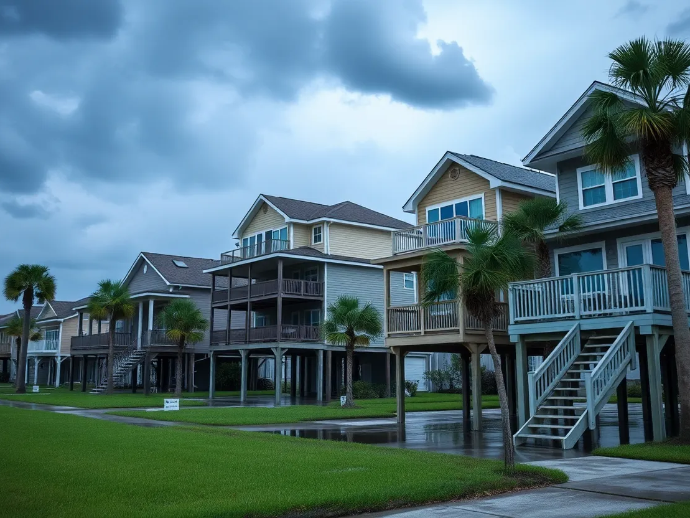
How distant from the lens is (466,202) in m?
27.1

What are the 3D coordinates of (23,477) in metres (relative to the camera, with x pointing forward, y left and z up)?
(10.64, 4.83, -3.28)

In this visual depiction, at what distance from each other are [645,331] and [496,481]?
7.97 meters

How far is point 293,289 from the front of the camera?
40.3m

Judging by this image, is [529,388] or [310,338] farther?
[310,338]

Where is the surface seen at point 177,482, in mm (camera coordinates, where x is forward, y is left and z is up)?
(10442, 2463, -3281)

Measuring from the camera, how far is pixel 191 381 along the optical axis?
4935cm

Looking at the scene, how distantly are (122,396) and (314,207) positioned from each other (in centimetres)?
1642

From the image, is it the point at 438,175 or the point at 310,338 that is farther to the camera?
the point at 310,338

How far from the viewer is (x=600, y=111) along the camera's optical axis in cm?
1740

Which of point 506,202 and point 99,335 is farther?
point 99,335

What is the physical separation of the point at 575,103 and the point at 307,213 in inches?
901

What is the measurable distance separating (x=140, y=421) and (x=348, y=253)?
21.5m

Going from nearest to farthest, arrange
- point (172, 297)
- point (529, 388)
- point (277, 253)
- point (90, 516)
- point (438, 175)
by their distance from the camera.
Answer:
point (90, 516) < point (529, 388) < point (438, 175) < point (277, 253) < point (172, 297)

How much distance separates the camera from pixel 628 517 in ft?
26.7

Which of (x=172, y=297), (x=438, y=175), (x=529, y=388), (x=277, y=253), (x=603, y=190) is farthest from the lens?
(x=172, y=297)

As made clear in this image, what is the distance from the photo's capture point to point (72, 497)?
30.1 ft

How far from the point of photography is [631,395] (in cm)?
4263

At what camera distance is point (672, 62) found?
1666cm

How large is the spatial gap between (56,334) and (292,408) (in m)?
44.1

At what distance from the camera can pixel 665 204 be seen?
1658cm

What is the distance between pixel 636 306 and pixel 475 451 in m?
5.83

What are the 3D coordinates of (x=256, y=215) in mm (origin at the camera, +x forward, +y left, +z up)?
(46314, 5801, 2818)
